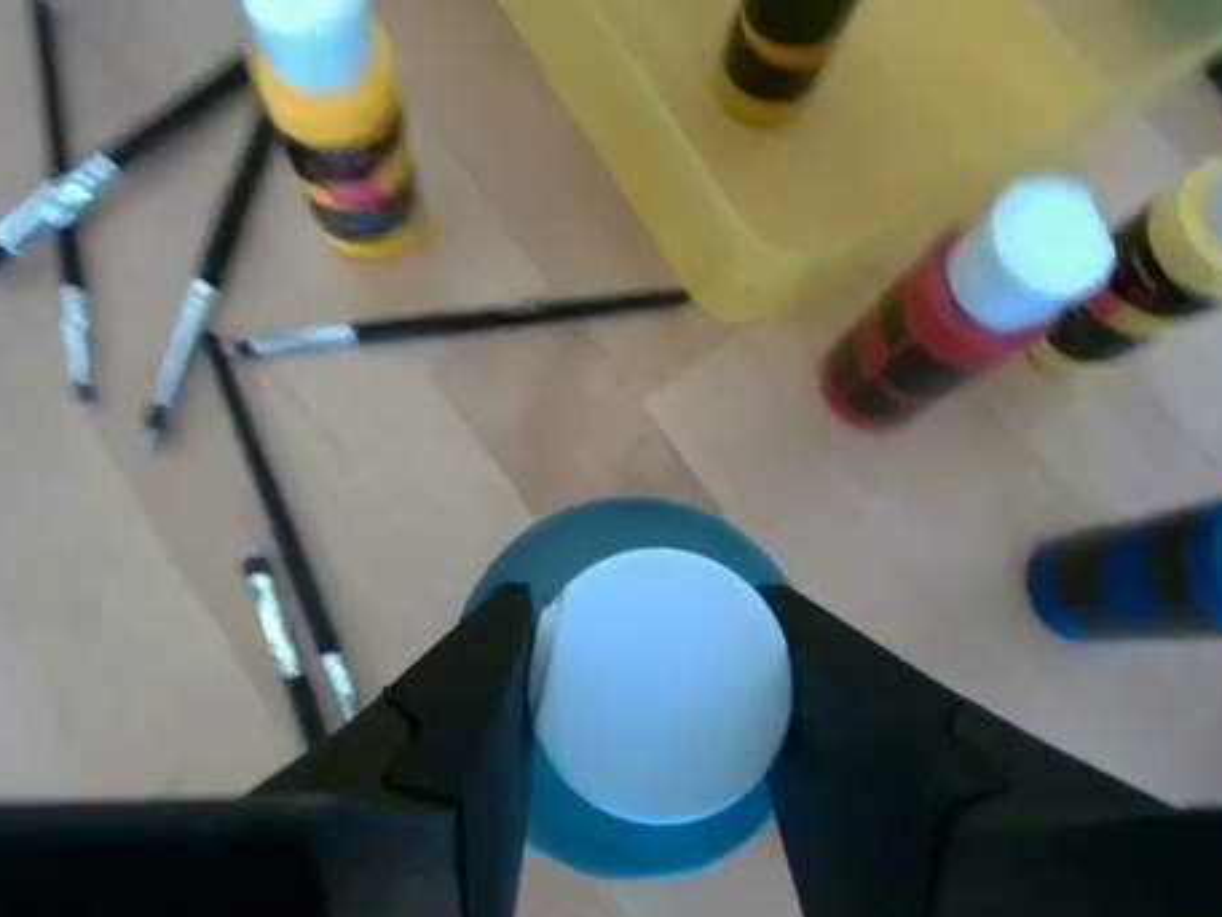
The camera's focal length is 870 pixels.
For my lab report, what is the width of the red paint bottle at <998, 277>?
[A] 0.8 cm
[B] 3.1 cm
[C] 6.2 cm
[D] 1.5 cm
B
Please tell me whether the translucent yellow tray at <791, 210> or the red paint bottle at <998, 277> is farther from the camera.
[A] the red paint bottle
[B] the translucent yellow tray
B
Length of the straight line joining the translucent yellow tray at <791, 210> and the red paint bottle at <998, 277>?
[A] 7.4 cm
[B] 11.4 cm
B
